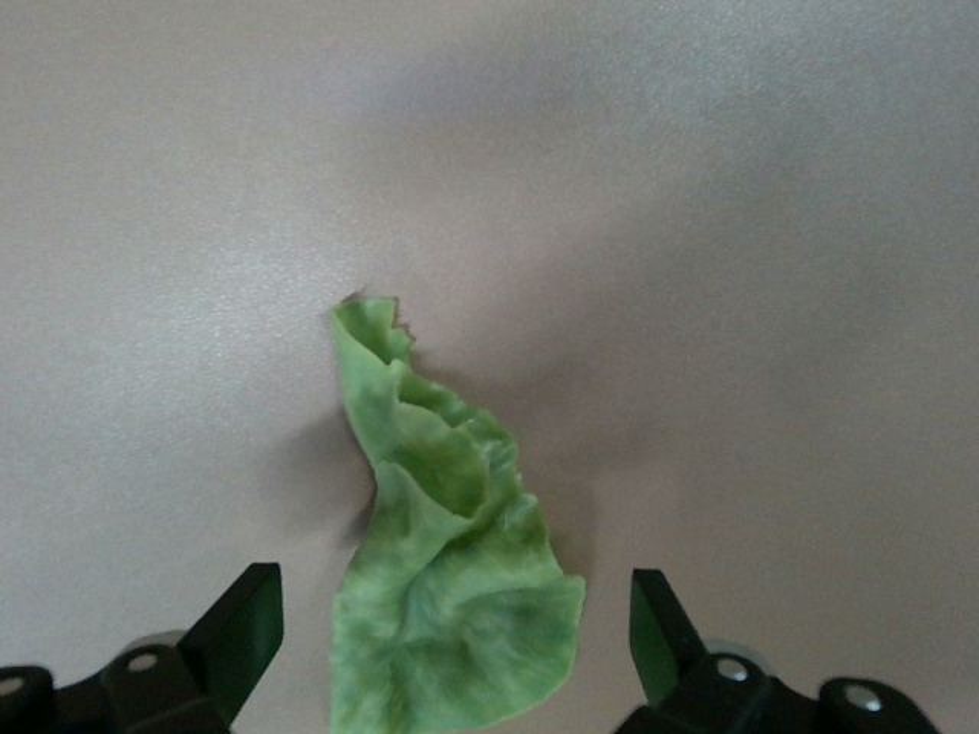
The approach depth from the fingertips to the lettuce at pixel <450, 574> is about 0.5 centimetres.
